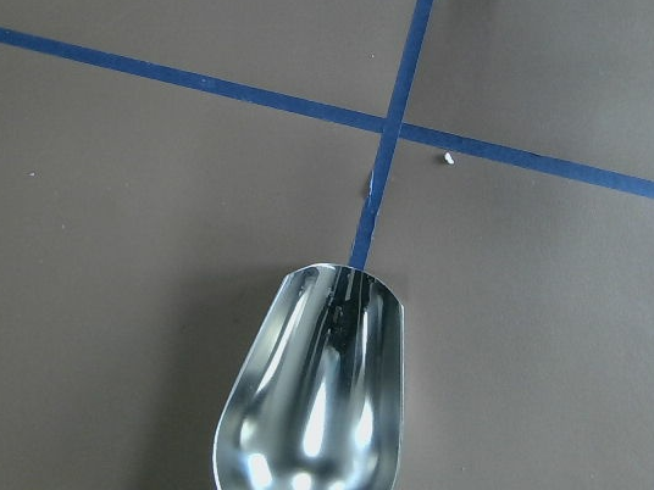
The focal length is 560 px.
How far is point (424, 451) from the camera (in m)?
0.329
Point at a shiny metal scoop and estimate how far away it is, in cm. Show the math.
Position in the image: (312, 416)
Endpoints: (238, 377), (402, 377)
Span in pixels = 402 - 238 = 164 px
Actual span ≈ 9.2 cm
Distance from the camera = focal length · actual span / span in pixels = 560 · 9.2 / 164 = 31.4 cm
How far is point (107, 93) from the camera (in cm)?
36.2
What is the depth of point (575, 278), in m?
0.333
